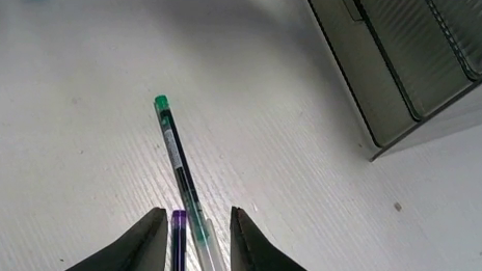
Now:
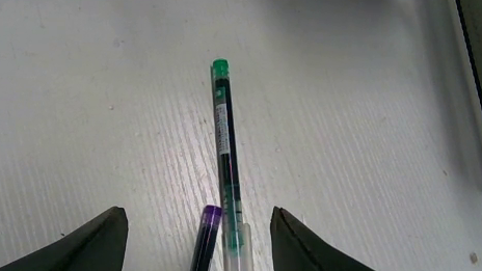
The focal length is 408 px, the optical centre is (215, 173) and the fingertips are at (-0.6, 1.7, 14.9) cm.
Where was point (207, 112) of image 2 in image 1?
[158, 139]
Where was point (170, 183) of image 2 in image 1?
[141, 201]
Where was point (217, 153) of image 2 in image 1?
[173, 168]
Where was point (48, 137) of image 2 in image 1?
[34, 186]
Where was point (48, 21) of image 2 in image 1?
[15, 95]
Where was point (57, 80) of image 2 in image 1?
[32, 140]
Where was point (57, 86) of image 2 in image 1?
[33, 145]
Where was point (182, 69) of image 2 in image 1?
[131, 109]
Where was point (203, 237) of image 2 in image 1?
[175, 236]
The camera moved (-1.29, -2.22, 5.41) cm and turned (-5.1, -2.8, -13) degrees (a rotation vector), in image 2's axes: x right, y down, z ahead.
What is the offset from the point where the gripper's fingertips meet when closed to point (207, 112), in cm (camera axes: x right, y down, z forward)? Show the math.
In image 1: (158, 139)
Lens distortion: small
Without the rotation = (158, 139) rotated by (5.1, 2.8, 13) degrees = (191, 93)
Parallax in y = 93 - 112 = -19 px
Pixels from centre = 93 - 173 = -80 px
Depth = (focal length · move down - pixels from centre · move ahead) / parallax = (408 · (-2.22) - (-80) · 5.41) / (-19) = (-905.76 - (-432.8)) / (-19) = -472.96 / (-19) = 24.9 cm
Right of the camera = (x - centre x) · depth / focal length = (207 - 215) · 24.9 / 408 = -0.5 cm
Down from the camera = (y - centre y) · depth / focal length = (112 - 173) · 24.9 / 408 = -3.7 cm
From the fingertips = (right, down, depth) - fingertips = (-0.5, -3.7, 24.9) - (-0.6, 1.7, 14.9) = (0.1, -5.4, 10.0) cm
Between the fingers? no
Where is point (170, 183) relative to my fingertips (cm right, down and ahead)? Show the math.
In image 1: (141, 201)
Lens distortion: small
Without the rotation = (141, 201) rotated by (5.1, 2.8, 13) degrees = (161, 150)
Parallax in y = 150 - 183 = -33 px
Pixels from centre = 150 - 173 = -23 px
Depth = (focal length · move down - pixels from centre · move ahead) / parallax = (408 · (-2.22) - (-23) · 5.41) / (-33) = (-905.76 - (-124.43)) / (-33) = -781.33 / (-33) = 23.7 cm
Right of the camera = (x - centre x) · depth / focal length = (170 - 215) · 23.7 / 408 = -2.6 cm
Down from the camera = (y - centre y) · depth / focal length = (183 - 173) · 23.7 / 408 = 0.6 cm
From the fingertips = (right, down, depth) - fingertips = (-2.6, 0.6, 23.7) - (-0.6, 1.7, 14.9) = (-2.0, -1.1, 8.8) cm
Between the fingers? no
